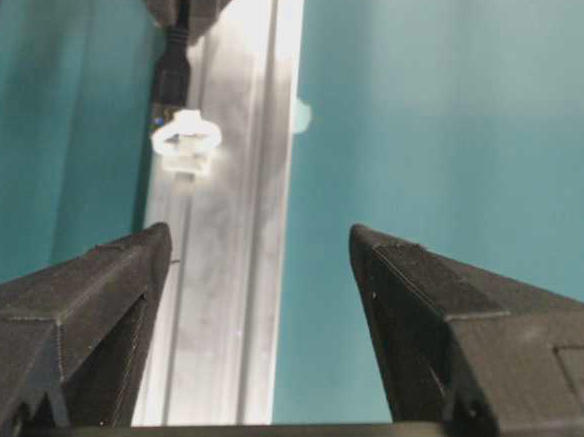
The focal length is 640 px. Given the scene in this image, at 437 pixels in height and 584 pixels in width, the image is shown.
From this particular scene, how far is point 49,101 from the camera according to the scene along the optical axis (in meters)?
0.299

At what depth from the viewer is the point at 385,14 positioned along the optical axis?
1.078 feet

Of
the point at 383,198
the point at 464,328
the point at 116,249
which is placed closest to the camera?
the point at 464,328

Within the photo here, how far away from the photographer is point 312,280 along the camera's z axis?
29.6cm

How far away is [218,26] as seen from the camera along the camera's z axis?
1.006ft

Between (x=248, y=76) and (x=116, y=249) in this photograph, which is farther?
(x=248, y=76)

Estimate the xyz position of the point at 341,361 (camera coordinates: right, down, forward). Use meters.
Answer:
(0.022, 0.065, 0.291)

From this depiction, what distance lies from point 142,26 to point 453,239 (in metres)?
0.184

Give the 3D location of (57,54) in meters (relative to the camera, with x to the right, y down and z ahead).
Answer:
(-0.113, -0.080, 0.305)

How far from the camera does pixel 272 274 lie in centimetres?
27.9

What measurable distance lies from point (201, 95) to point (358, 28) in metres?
0.090

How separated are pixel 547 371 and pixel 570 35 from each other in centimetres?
30.9

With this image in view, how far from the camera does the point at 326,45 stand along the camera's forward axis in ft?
1.055

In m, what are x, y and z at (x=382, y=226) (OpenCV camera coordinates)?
(0.043, 0.004, 0.306)

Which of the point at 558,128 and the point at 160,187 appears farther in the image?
the point at 558,128

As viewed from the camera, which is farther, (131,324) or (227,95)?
(227,95)

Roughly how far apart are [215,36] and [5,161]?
115 mm

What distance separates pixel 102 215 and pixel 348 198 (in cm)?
11.5

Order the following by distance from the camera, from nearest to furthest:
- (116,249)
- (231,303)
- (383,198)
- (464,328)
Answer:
(464,328) → (116,249) → (231,303) → (383,198)

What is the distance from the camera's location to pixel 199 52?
30.3 centimetres

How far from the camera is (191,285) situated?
275 millimetres

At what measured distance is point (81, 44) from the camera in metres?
0.307

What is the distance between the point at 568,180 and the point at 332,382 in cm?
15.6
